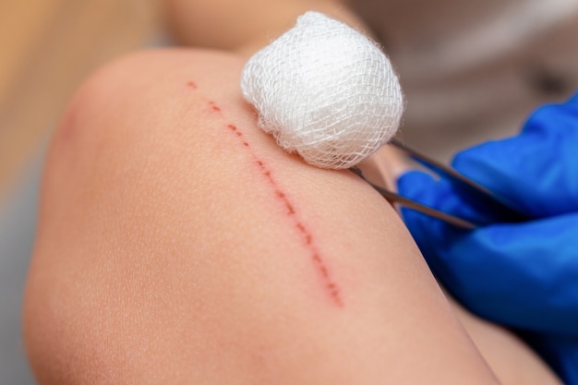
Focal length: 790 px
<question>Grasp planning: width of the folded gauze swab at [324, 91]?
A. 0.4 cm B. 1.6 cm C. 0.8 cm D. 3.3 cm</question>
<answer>D</answer>
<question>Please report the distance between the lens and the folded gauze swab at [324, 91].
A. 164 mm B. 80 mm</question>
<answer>A</answer>
